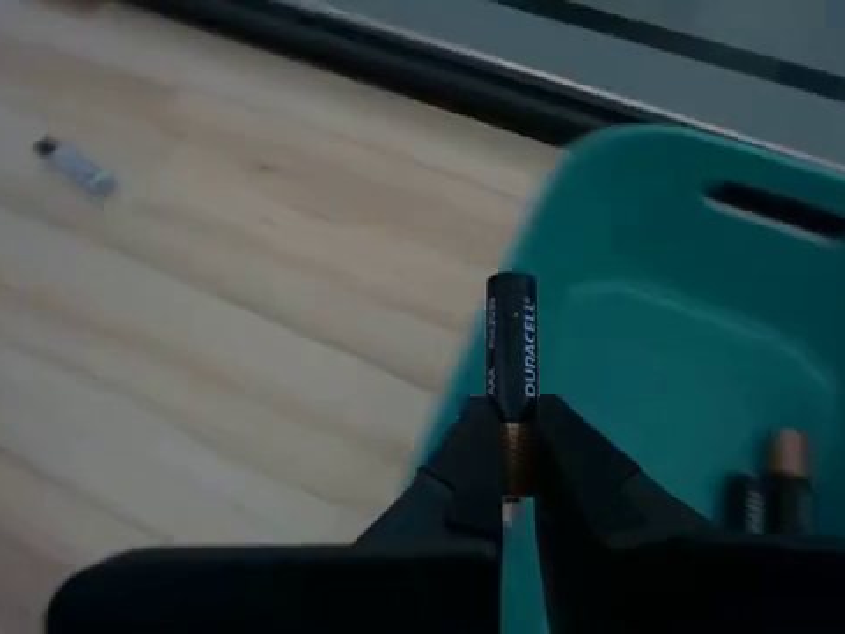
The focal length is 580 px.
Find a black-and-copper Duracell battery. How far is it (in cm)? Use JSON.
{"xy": [509, 291], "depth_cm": 10.4}
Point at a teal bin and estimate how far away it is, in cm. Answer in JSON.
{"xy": [771, 296], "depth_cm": 21.7}
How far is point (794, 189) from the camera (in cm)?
17.7
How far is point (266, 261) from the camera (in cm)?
25.6
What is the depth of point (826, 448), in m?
0.21
